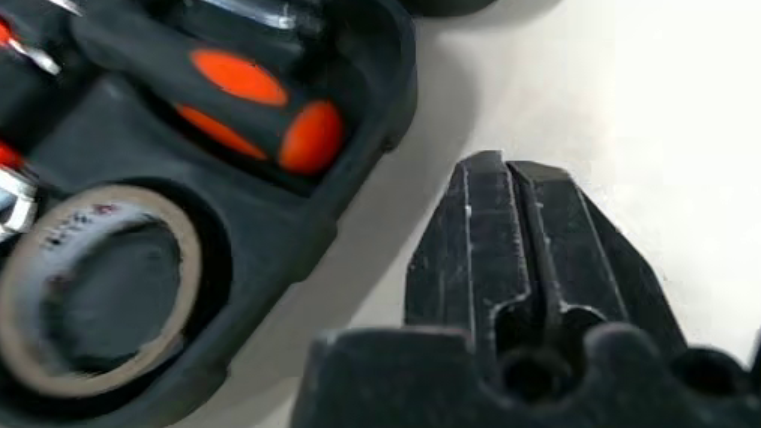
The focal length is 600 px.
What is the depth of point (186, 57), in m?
0.172
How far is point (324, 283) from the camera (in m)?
0.156
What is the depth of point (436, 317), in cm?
6.7
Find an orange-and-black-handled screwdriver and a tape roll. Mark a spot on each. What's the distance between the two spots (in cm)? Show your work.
Orange-and-black-handled screwdriver: pixel (255, 111), depth ≈ 16.4 cm
Tape roll: pixel (42, 269), depth ≈ 14.7 cm
Difference across the image ≈ 6.3 cm
Depth difference = 16.4 - 14.7 = 1.7 cm
Straight-line distance = √(difference across the image² + depth difference²) = √(6.3² + 1.7²) = 6.5 cm
